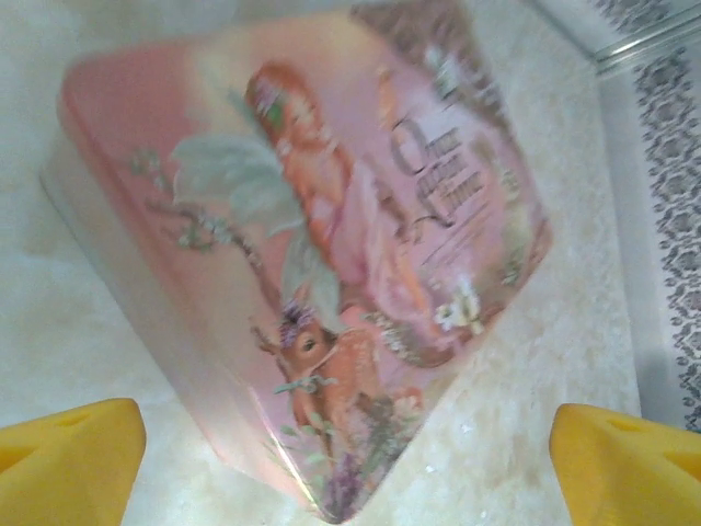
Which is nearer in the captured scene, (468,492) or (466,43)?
(466,43)

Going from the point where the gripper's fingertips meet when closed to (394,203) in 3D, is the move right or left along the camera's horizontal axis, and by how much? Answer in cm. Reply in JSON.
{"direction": "right", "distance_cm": 2.3}

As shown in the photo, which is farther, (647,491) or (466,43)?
(466,43)

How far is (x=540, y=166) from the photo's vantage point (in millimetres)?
510

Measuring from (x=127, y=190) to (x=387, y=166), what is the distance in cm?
11.3

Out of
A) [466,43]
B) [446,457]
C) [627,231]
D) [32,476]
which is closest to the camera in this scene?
[32,476]

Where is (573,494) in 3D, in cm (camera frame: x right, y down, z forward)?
(4.7, 4.6, 8.7)

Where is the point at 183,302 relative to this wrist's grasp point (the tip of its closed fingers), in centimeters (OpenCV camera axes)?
(-5.1, -2.3, 4.1)

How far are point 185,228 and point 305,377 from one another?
6.6cm

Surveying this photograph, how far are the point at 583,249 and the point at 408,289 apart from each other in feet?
1.522

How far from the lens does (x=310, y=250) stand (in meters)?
0.163

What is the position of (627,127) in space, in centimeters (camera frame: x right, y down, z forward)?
(47.8, -23.4, 71.8)

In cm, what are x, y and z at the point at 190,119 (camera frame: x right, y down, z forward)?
(-4.9, -4.7, 13.8)

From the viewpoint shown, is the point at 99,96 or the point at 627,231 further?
the point at 627,231

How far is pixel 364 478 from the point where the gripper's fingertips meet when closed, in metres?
0.087

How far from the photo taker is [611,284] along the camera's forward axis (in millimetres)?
612

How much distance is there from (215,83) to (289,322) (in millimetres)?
86

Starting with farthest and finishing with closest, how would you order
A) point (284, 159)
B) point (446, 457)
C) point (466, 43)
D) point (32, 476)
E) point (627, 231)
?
point (627, 231), point (446, 457), point (466, 43), point (284, 159), point (32, 476)

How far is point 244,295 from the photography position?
14.3cm

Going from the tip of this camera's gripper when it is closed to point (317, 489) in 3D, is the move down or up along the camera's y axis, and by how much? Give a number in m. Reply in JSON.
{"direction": "down", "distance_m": 0.044}

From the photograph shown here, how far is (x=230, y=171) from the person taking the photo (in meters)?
0.145

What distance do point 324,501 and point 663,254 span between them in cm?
73.5

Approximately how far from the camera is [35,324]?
0.572 ft

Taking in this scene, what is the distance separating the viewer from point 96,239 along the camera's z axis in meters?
0.168

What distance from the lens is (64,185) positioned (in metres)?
0.162

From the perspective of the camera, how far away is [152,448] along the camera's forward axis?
0.645 ft

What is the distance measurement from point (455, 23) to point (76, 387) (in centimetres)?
27.6
